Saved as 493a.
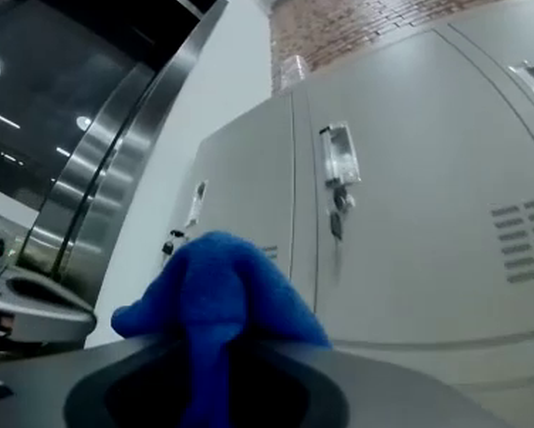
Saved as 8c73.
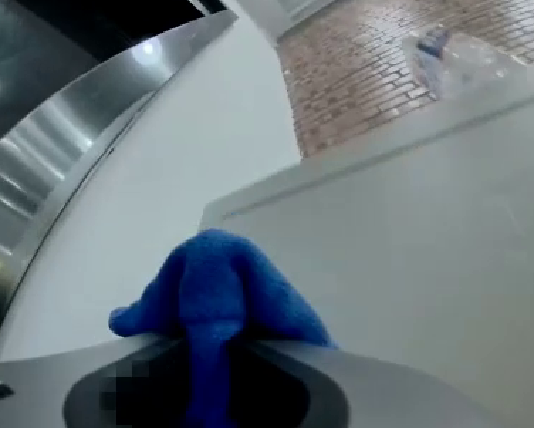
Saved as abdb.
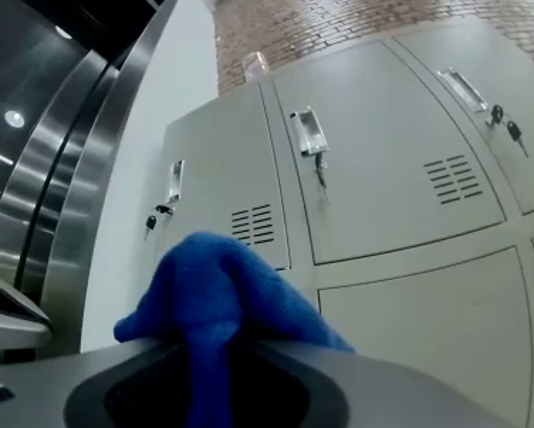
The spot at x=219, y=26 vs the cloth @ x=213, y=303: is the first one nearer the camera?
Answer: no
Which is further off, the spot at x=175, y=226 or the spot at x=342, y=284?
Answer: spot at x=175, y=226
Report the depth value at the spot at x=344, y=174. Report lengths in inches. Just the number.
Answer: 12.2
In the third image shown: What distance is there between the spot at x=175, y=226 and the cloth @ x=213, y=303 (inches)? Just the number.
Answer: 13.0
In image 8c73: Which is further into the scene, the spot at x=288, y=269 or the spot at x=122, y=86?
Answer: spot at x=122, y=86
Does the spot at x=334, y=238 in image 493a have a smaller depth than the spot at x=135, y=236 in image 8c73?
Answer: no
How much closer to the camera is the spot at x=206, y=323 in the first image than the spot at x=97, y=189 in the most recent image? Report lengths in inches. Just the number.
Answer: 9.2
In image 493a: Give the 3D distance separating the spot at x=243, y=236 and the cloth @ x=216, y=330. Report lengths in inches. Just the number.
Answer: 9.1
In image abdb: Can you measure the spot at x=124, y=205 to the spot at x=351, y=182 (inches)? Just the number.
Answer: 17.0
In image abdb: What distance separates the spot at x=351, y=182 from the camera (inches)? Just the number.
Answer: 11.9
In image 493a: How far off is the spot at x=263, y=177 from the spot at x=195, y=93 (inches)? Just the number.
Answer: 20.6
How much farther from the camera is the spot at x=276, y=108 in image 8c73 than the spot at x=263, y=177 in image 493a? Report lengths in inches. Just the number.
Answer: 19.1
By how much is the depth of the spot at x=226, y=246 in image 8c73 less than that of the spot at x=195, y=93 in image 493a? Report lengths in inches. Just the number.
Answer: 22.0
